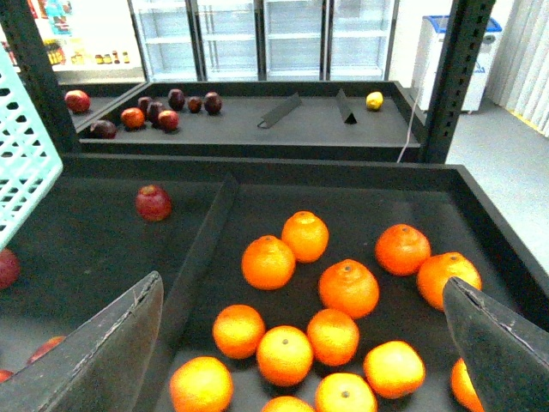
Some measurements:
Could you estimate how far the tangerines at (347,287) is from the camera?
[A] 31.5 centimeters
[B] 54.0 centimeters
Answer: B
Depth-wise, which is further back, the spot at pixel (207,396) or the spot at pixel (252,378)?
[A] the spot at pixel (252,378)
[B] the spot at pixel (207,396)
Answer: A
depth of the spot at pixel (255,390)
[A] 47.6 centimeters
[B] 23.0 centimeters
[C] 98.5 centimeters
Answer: A
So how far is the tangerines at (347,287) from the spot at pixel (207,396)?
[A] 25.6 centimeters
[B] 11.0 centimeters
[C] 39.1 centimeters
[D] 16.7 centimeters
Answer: A
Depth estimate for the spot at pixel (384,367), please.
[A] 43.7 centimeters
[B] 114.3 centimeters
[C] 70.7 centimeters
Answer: A
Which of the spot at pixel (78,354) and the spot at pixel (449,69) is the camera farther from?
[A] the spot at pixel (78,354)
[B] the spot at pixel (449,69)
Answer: B
